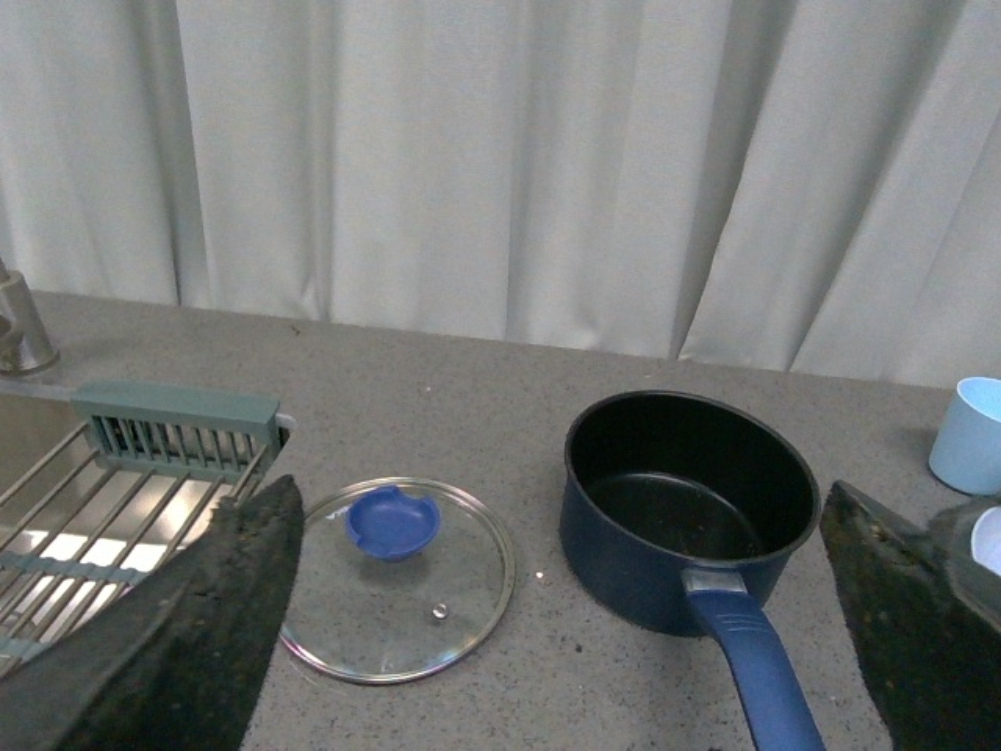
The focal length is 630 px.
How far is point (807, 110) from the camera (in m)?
0.542
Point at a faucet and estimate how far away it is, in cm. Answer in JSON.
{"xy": [25, 348], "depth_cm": 61.0}
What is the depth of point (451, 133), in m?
0.594
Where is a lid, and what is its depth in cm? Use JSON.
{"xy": [404, 582], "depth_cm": 42.8}
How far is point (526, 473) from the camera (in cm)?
53.3
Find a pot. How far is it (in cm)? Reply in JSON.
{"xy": [690, 501], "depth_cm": 51.0}
